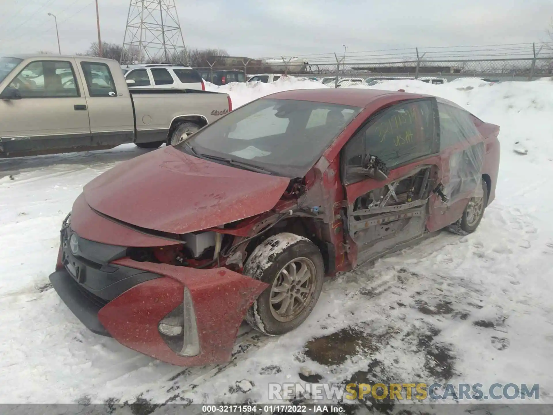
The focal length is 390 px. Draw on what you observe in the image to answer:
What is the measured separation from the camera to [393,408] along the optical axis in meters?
2.33

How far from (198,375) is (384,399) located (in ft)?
3.84

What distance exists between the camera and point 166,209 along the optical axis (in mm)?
2520

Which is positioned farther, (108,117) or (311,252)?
(108,117)

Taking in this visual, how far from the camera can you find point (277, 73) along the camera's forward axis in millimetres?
24000

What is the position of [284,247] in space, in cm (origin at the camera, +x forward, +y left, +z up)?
(275, -5, -28)

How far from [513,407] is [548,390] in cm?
32

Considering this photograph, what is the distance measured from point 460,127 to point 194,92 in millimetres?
5897

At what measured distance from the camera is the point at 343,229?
315 cm

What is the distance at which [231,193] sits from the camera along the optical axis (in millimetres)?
2607

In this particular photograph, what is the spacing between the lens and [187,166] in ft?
10.3

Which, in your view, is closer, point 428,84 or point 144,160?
point 144,160

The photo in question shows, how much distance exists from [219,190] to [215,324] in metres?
0.88

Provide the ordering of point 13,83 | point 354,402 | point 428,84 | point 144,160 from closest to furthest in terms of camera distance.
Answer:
point 354,402 → point 144,160 → point 13,83 → point 428,84

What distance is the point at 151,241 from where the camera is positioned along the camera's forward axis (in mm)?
2381

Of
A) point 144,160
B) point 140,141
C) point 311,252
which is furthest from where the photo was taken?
point 140,141

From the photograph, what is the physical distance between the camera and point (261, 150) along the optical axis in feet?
11.0

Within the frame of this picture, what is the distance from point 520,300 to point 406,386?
1750mm

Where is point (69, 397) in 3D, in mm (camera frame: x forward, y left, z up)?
(2277, 1212, -1112)

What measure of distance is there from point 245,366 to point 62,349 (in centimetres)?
125

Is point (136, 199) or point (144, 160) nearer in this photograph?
point (136, 199)

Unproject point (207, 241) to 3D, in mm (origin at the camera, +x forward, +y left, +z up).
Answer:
(2596, 460, -226)

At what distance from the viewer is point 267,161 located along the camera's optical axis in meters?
3.16
